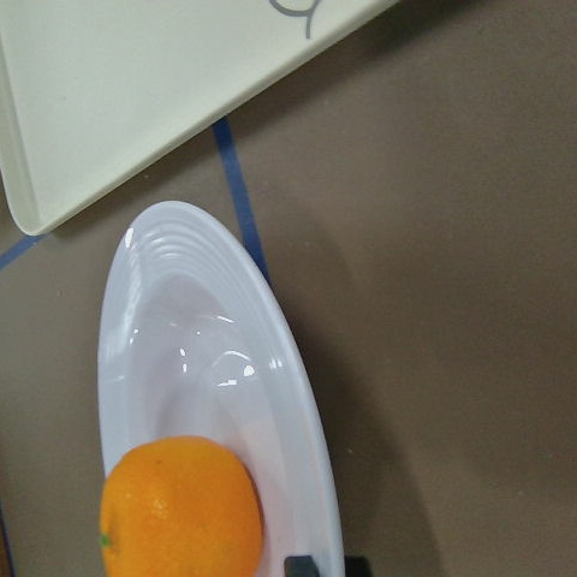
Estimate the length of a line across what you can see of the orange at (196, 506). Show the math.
Actual size ≈ 6.0 cm
Edges: (101, 506), (259, 506)
Apparent size = 259 - 101 = 158 px
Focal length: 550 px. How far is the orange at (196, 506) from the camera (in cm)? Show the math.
Depth = focal length * actual size / apparent size = 550 * 6.0 / 158 = 20.9 cm
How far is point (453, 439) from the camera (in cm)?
19.2
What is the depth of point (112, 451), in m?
0.30
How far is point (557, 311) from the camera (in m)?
0.17
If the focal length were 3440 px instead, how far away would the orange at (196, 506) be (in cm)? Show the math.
Depth = focal length * actual size / apparent size = 3440 * 6.0 / 158 = 130.6 cm
